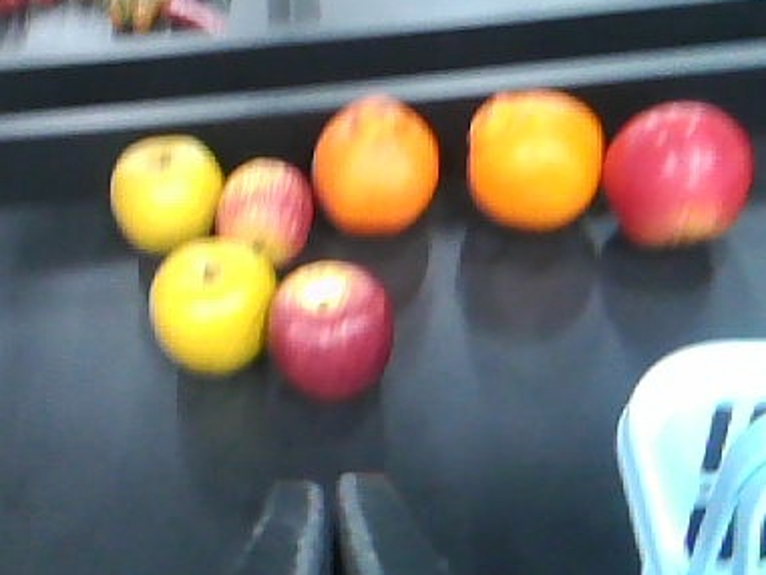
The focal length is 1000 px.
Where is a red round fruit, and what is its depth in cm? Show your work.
Location: (680, 159)
Endpoints: (677, 101), (677, 244)
Span in pixels = 244 - 101 = 143 px
Actual span ~ 9.6 cm
Depth = focal length * actual span / span in pixels = 1000 * 9.6 / 143 = 67.1 cm
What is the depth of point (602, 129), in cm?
77.8
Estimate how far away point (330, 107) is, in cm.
74.8
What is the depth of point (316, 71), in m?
0.842
